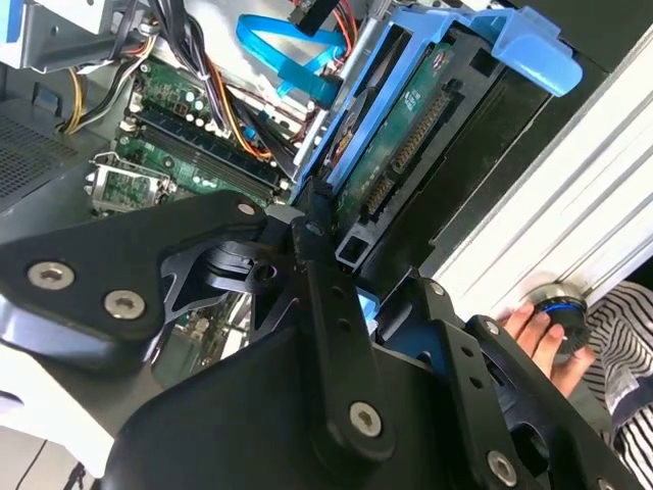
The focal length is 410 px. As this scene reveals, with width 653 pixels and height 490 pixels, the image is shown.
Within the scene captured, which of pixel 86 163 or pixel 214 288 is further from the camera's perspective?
pixel 86 163

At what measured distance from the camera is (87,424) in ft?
0.20

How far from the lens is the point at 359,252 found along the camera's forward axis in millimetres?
136

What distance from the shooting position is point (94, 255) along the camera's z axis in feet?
0.25

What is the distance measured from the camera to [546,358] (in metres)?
0.42

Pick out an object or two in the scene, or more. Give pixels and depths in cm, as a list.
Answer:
- worktop [570, 194]: 39.6 cm

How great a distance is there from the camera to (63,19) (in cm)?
22.3

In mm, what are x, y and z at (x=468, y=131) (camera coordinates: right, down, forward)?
(41, -32, 115)

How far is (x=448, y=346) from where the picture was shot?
9.5 cm

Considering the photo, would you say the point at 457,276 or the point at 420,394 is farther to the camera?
the point at 457,276

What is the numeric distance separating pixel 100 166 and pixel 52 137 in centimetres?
4.5

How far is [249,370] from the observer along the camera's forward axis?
7.3cm

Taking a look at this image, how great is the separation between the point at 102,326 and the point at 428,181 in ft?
0.31

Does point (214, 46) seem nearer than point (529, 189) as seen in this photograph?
Yes

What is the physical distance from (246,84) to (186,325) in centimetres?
27.8

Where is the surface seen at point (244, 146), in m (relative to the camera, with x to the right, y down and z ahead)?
(-0.066, -0.078, 0.329)

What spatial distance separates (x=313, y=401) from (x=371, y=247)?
0.241ft

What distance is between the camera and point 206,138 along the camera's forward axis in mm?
354
